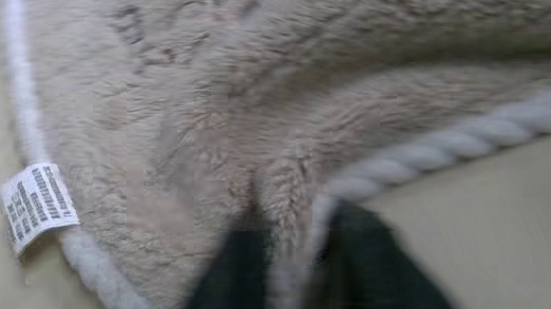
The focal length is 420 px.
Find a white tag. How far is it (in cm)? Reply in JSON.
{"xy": [39, 206], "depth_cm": 10.1}
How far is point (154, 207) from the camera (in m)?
0.101
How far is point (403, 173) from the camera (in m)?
0.092
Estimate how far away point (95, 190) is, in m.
0.104
